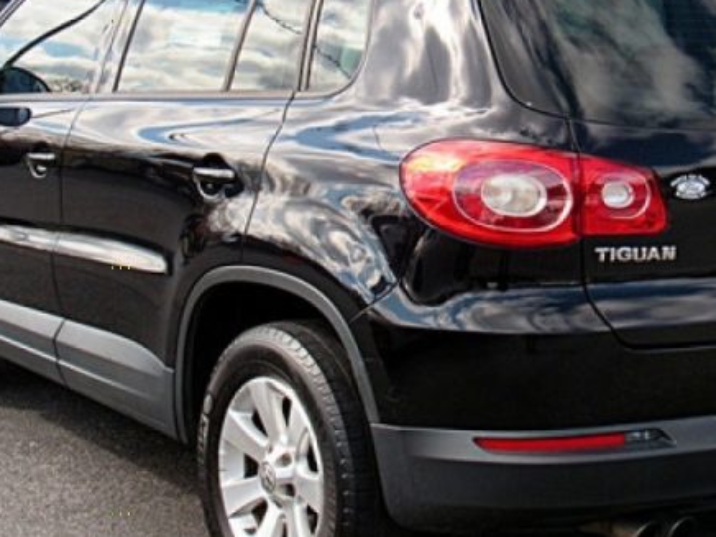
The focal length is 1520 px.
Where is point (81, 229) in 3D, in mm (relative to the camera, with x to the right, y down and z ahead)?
(-810, -117, 4496)

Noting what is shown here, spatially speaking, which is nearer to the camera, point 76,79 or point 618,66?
point 618,66

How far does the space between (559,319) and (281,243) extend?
29.3 inches

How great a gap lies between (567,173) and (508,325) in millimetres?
355

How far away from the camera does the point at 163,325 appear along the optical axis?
162 inches

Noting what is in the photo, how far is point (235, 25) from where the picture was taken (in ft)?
13.5

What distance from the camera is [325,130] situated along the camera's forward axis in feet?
11.9

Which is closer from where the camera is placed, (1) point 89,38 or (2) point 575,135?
(2) point 575,135

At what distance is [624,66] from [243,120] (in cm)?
101

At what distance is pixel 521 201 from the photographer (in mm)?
3235

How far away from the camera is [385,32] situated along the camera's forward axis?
3.62 metres

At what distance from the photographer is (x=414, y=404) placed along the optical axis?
3.29 m

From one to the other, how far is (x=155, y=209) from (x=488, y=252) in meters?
1.21

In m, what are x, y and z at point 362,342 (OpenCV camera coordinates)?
(0.01, 0.16, 3.37)

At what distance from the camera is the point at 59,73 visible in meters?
4.82

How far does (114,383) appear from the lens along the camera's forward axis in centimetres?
438

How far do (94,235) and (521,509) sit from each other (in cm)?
173

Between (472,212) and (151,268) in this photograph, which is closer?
(472,212)

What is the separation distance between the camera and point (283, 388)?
3.65 metres

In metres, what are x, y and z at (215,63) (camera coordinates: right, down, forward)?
(-0.39, -0.56, 4.13)

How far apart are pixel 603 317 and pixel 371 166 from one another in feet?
2.09
